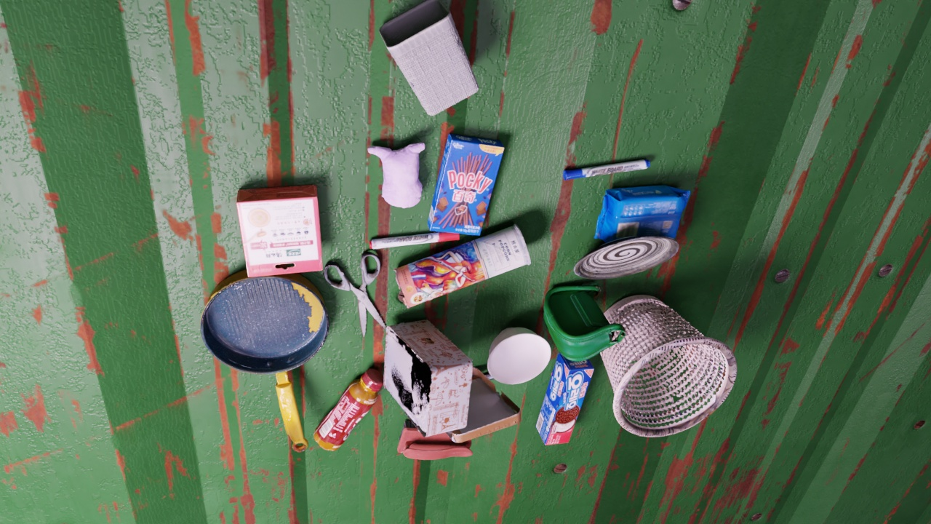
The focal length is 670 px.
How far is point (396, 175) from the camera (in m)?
0.97
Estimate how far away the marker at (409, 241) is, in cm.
107.1
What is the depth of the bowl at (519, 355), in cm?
121.8
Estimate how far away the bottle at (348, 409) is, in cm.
121.3
